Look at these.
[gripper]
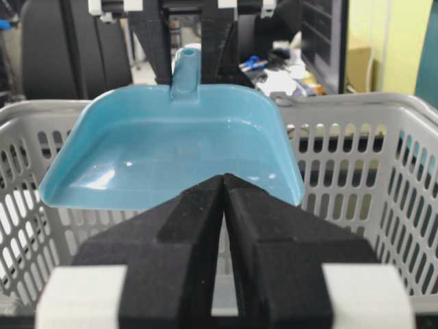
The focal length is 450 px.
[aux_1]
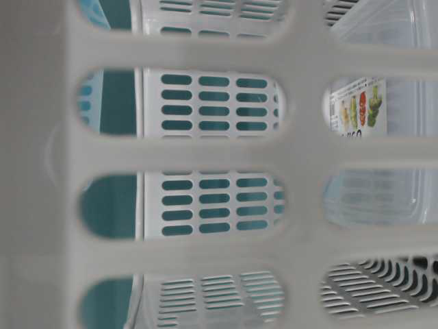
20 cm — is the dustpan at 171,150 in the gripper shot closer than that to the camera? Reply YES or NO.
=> NO
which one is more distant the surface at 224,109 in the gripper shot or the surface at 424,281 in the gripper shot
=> surface at 424,281 in the gripper shot
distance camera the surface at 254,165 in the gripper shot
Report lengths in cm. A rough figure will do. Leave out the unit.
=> 27
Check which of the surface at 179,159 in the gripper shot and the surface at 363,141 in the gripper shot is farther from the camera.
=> surface at 363,141 in the gripper shot
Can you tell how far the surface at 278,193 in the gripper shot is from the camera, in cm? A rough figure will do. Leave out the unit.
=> 24
